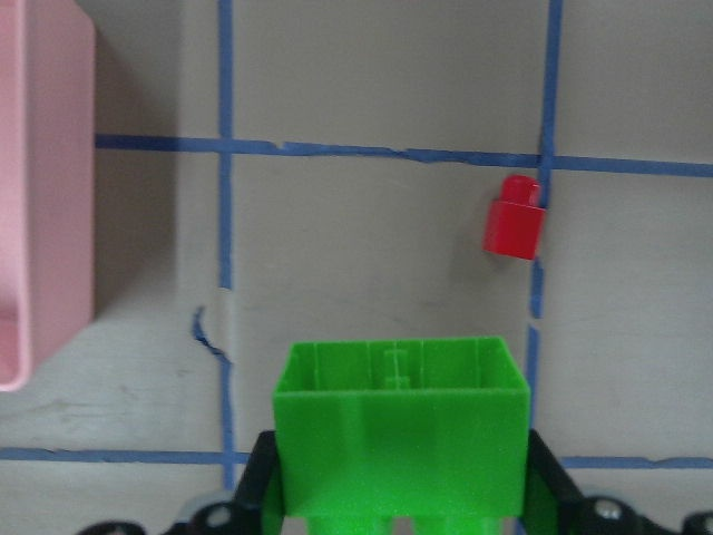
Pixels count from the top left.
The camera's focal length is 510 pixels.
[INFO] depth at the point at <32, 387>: 39.1 cm
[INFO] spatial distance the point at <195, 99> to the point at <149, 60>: 4.1 cm
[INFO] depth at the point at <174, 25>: 36.2 cm
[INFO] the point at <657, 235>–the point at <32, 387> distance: 49.6 cm
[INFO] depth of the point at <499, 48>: 37.6 cm
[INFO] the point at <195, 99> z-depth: 37.0 cm
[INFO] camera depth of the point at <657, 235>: 40.2 cm
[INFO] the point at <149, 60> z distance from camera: 36.4 cm
